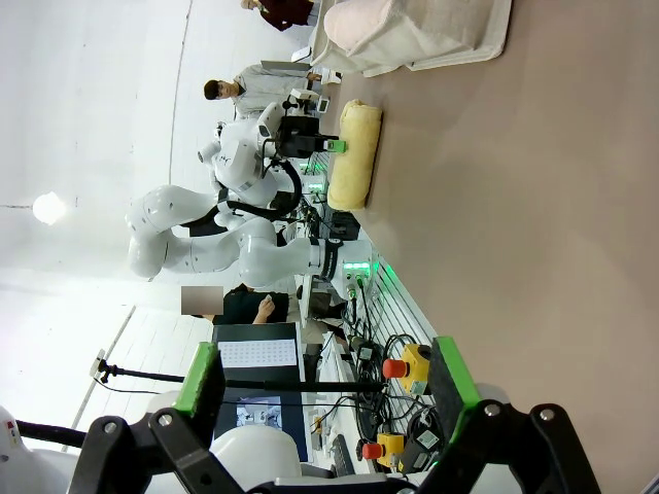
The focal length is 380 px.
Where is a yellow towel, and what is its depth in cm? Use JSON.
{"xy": [356, 154], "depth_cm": 70.0}
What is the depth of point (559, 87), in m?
0.24
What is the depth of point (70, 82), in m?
3.58
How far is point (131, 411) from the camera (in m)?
2.47
